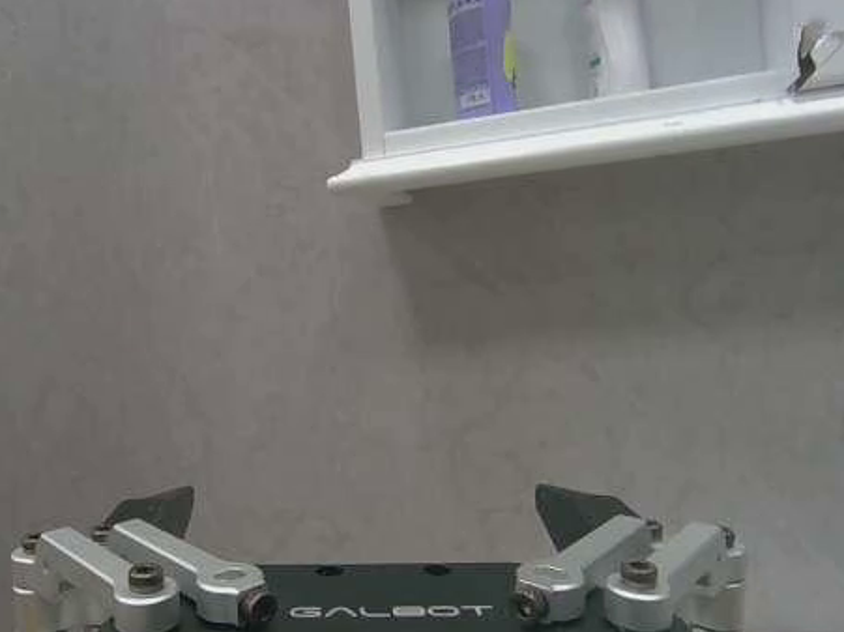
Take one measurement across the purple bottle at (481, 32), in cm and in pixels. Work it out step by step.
True size ≈ 3.9 cm
Endpoints: (451, 35), (509, 30)
Size in the image = sqrt((509 - 451)^2 + (35 - 30)^2) = 58 px
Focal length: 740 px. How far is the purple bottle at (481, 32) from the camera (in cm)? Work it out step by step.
Depth = focal length * true size / size in the image = 740 * 3.9 / 58 = 49.8 cm
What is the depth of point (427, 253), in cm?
61.3
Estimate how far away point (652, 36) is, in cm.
54.0
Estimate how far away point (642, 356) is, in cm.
56.6
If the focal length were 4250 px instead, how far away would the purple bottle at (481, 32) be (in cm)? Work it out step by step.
Depth = focal length * true size / size in the image = 4250 * 3.9 / 58 = 285.8 cm
